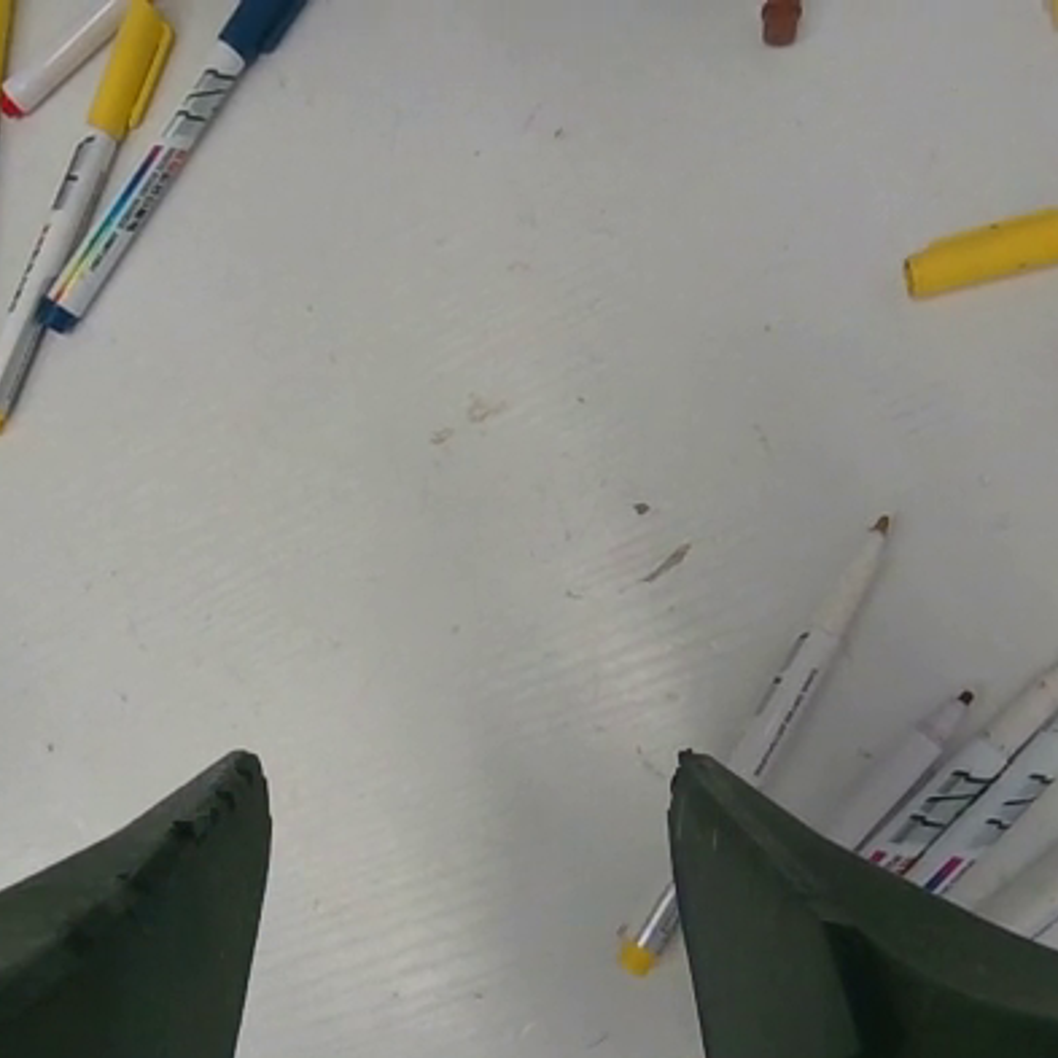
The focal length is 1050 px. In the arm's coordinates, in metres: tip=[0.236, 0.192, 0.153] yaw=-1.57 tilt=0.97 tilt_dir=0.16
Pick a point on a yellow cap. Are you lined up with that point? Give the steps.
Yellow cap: pixel (144, 39)
Where the gripper would land, going straight down: (590, 755)
Error right in the picture ~ -0.135 m
Error up in the picture ~ 0.217 m
Picture right, in the arm's axes = (cos(yaw), sin(yaw)) = (cos(-1.57), sin(-1.57)) = (0.001, -1.000)
Picture up, in the arm's axes = (-sin(yaw), cos(yaw)) = (1.000, 0.001)
Move = error right * picture right + error up * picture up = -0.135 * (0.001, -1.000) + 0.217 * (1.000, 0.001) = (0.217, 0.135) m
Target = tip + move = (0.236, 0.192) + (0.217, 0.135) = (0.453, 0.327) m
Distance to move = sqrt(0.217**2 + 0.135**2) = 0.256 m
Lined up (within 0.02 m)? 0.256 >= 0.02, so no
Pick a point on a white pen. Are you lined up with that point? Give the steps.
White pen: pixel (975, 765)
Where the gripper would land, going straight down: (590, 755)
Error right in the picture ~ 0.095 m
Error up in the picture ~ -0.001 m
Picture right, in the arm's axes = (cos(yaw), sin(yaw)) = (cos(-1.57), sin(-1.57)) = (0.001, -1.000)
Picture up, in the arm's axes = (-sin(yaw), cos(yaw)) = (1.000, 0.001)
Move = error right * picture right + error up * picture up = 0.095 * (0.001, -1.000) + (-0.001) * (1.000, 0.001) = (-0.001, -0.095) m
Target = tip + move = (0.236, 0.192) + (-0.001, -0.095) = (0.235, 0.097) m
Distance to move = sqrt((-0.001)**2 + (-0.095)**2) = 0.095 m
Lined up (within 0.02 m)? 0.095 >= 0.02, so no
